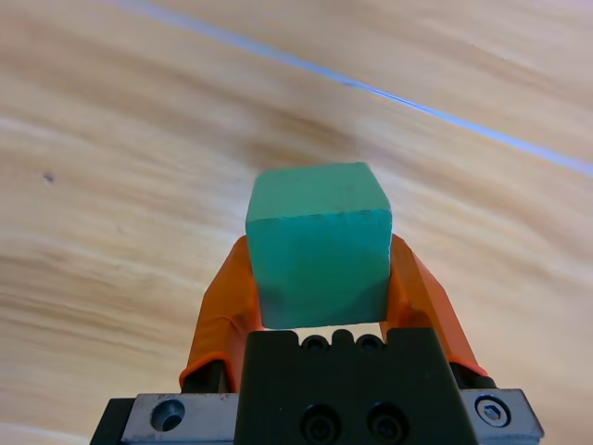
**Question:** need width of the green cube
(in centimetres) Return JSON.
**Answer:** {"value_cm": 3.9}

